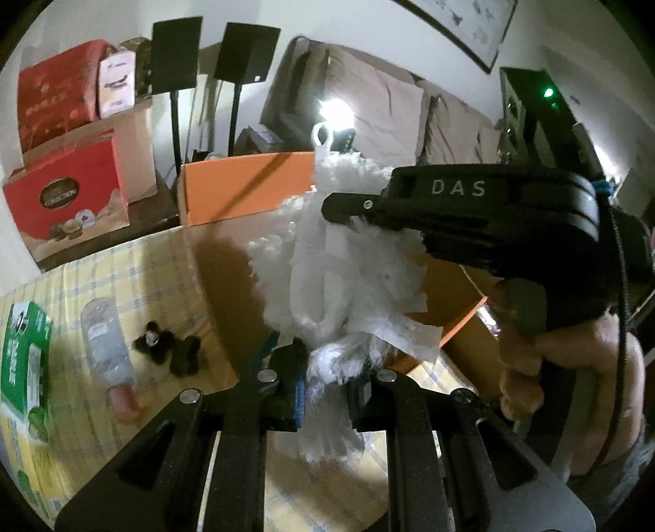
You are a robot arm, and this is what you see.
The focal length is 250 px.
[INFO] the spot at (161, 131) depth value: 0.690 m
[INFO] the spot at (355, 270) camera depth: 0.121 m
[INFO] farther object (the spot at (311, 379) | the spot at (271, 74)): the spot at (271, 74)
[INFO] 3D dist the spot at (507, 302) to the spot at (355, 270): 0.077 m
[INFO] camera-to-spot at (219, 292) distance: 0.256 m
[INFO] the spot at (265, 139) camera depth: 0.831 m
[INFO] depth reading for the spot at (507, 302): 0.096 m
